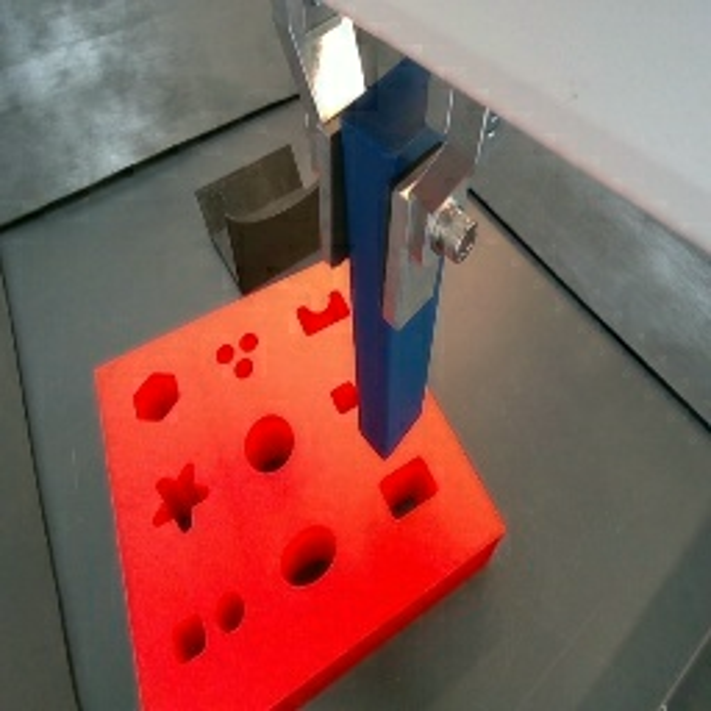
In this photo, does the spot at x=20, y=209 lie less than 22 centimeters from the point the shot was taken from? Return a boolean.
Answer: false
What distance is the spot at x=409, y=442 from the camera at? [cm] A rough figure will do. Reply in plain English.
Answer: Close to 31 centimeters.
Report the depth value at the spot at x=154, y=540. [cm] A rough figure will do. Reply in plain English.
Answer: Roughly 28 centimeters from the viewpoint.
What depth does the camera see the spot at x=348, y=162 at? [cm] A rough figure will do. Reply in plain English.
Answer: Roughly 13 centimeters from the viewpoint.
